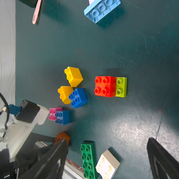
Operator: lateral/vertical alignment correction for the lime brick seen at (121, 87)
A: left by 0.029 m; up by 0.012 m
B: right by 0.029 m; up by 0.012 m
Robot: B: right by 0.029 m; up by 0.012 m
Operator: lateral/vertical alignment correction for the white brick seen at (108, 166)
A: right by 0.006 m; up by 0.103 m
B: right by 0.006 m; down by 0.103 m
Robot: B: right by 0.006 m; down by 0.103 m
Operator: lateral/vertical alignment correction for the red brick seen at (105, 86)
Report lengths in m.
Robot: Right by 0.000 m; up by 0.012 m
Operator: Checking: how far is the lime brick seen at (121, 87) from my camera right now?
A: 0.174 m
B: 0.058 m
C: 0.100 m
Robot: A: 0.174 m
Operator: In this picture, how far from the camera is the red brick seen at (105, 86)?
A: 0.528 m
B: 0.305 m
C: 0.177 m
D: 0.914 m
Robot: C: 0.177 m
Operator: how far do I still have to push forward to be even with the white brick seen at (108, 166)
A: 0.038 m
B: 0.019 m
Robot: A: 0.038 m
